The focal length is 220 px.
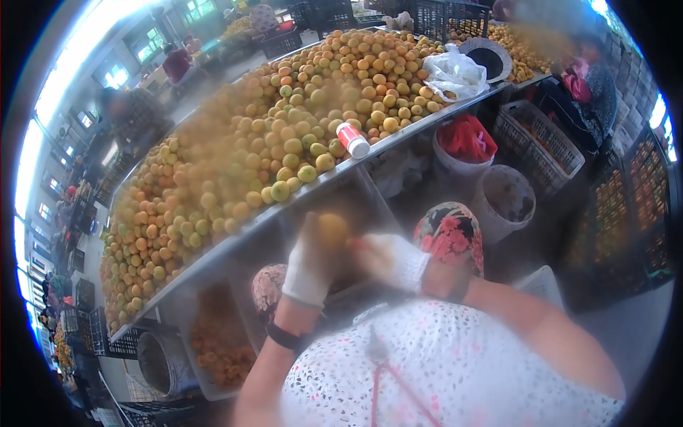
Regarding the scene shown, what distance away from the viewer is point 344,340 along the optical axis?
248mm

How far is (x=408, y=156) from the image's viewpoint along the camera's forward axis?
944 millimetres

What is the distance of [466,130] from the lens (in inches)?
28.27

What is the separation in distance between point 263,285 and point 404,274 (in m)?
0.320

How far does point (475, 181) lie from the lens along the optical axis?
2.503ft

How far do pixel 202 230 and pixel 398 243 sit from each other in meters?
0.534

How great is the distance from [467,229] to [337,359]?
32.8cm

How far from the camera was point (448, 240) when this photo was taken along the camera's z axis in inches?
15.44

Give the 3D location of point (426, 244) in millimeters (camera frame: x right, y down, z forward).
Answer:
(157, 55, 427)

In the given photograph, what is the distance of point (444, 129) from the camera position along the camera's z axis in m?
0.816

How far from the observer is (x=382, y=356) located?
0.663 ft

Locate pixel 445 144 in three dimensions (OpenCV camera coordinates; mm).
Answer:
(410, -308, 832)

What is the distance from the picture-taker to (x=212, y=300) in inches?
29.76

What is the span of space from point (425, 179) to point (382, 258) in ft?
2.612

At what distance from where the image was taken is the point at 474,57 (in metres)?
0.582

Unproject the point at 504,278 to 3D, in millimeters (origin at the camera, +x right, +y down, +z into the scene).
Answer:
(651, 255, 720)
